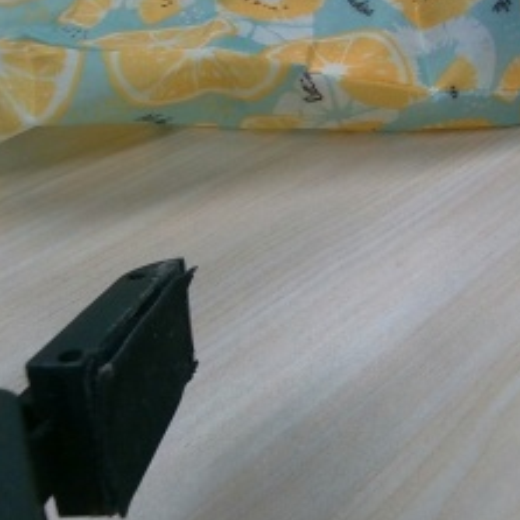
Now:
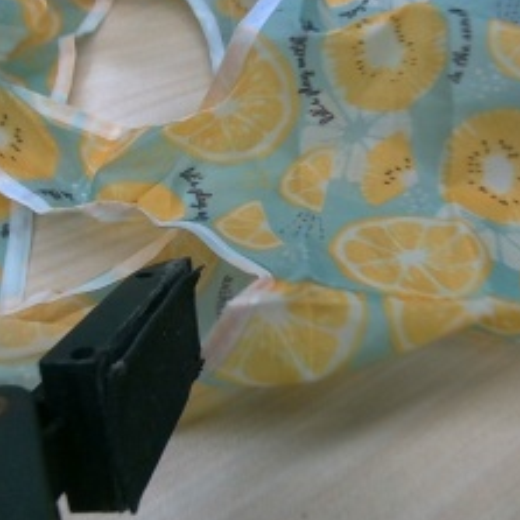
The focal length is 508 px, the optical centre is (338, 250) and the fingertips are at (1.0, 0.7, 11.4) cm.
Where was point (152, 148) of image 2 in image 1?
out of view
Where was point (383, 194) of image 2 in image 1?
[159, 15]
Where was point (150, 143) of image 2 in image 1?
out of view
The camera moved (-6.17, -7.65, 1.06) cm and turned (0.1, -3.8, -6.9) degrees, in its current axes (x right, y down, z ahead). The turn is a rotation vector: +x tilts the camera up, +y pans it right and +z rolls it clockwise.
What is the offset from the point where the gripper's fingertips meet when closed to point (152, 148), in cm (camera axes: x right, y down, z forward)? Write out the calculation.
In image 1: out of view, so can't triangulate
Estimated depth ≈ 19.5 cm
Right of the camera = (x - centre x) × depth / focal length = (152 - 338) × 19.5 / 508 = -7.1 cm
Down from the camera = (y - centre y) × depth / focal length = (148 - 250) × 19.5 / 508 = -3.9 cm
From the fingertips = (right, down, depth) - fingertips = (-7.1, -3.9, 19.5) - (1.0, 0.7, 11.4) = (-8.1, -4.6, 8.1) cm
If I closed now, would that point be between the fingertips? no
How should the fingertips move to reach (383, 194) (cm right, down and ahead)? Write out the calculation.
In image 1: (159, 15)
Lens distortion: small
Without the rotation = (159, 15) rotated by (-0.1, 3.8, 6.9) degrees = (225, 3)
Disparity in y = 3 - 194 = -191 px
Pixels from centre = 3 - 250 = -247 px
Depth = (focal length × move down - pixels from centre × move ahead) / disparity = (508 × (-7.65) - (-247) × 1.06) / (-191) = (-3886.2 - (-261.82)) / (-191) = -3624.38 / (-191) = 19.0 cm
Right of the camera = (x - centre x) × depth / focal length = (383 - 338) × 19.0 / 508 = 1.7 cm
Down from the camera = (y - centre y) × depth / focal length = (194 - 250) × 19.0 / 508 = -2.1 cm
From the fingertips = (right, down, depth) - fingertips = (1.7, -2.1, 19.0) - (1.0, 0.7, 11.4) = (0.7, -2.8, 7.6) cm
If I closed now, would that point be between the fingertips? no
